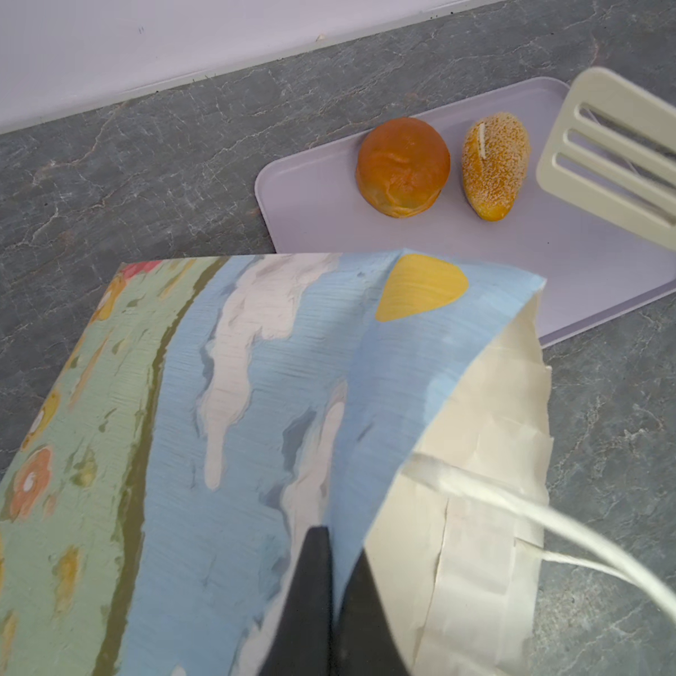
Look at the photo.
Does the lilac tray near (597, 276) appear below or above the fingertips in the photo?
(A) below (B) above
B
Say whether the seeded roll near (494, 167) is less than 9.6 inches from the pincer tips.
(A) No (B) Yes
A
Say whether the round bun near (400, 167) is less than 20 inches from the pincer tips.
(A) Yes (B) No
A
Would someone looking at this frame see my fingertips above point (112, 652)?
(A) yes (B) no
A
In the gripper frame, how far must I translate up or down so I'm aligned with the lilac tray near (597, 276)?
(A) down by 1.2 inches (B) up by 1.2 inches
A
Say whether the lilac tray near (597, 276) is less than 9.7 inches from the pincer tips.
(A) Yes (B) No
B
